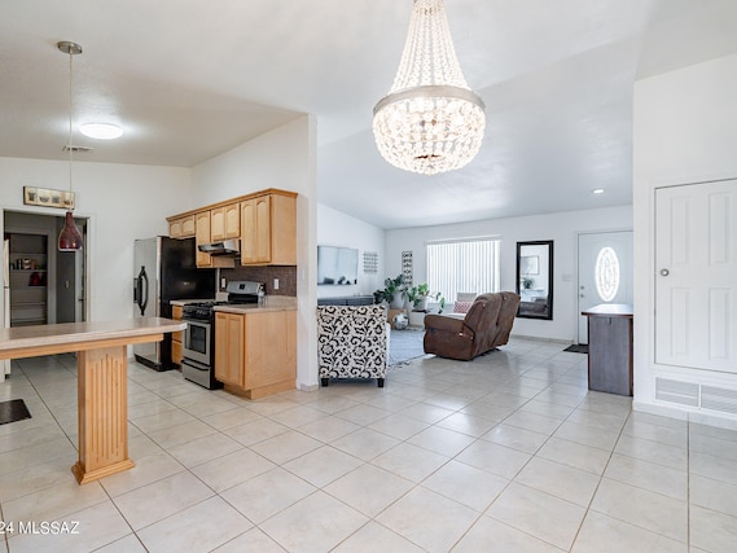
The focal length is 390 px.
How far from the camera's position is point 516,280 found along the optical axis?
302 inches

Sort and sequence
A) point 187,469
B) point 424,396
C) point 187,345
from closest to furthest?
point 187,469 < point 424,396 < point 187,345

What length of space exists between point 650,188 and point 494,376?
101 inches

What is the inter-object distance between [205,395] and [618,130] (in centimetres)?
529

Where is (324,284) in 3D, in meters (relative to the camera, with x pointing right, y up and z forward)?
(-0.96, -0.17, 8.58)

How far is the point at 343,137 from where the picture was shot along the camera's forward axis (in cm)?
499

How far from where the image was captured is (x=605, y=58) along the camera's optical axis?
10.1 feet

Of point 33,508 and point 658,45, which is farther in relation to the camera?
point 658,45

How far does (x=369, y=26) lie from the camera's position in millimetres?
2581

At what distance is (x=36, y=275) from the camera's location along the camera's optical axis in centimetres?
703

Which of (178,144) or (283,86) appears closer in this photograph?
(283,86)

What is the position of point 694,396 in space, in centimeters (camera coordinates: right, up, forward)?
(270, -100, 311)

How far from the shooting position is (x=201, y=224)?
16.7 ft

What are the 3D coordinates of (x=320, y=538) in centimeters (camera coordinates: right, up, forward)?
(-22, -120, 179)

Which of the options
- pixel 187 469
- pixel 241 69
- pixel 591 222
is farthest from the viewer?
pixel 591 222

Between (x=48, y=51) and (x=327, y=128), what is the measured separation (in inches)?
98.9

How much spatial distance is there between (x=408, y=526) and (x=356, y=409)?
1.65 meters

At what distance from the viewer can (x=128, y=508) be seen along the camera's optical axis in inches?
80.6

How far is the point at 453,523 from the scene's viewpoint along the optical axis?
6.11 ft

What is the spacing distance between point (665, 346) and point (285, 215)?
375 cm

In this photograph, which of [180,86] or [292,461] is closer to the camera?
[292,461]

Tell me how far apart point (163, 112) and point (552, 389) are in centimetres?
485

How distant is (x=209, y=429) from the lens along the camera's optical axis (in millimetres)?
3090
